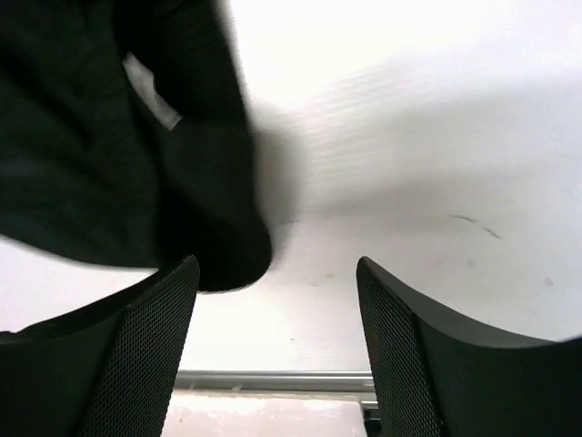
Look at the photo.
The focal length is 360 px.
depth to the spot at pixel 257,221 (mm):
260
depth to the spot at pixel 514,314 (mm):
260
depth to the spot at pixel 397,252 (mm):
256
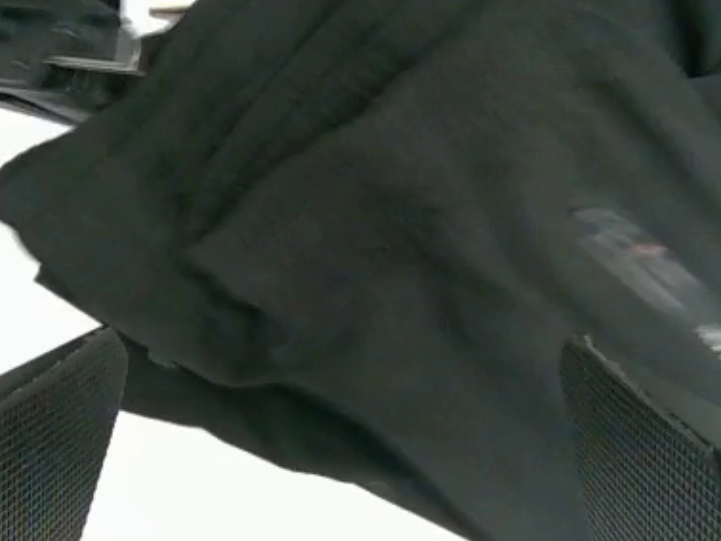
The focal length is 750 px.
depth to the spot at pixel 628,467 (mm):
112
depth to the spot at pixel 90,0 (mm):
164
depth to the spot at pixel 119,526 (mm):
285
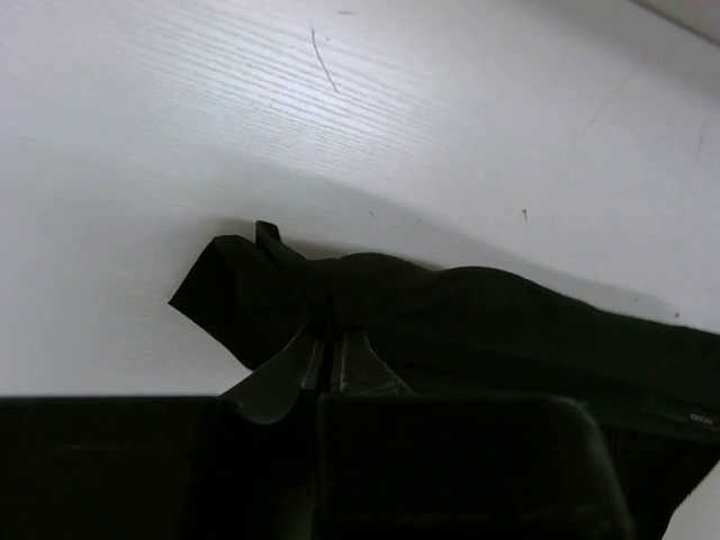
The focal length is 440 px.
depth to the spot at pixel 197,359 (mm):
312
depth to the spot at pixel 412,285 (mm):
314
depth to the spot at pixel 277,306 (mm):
285
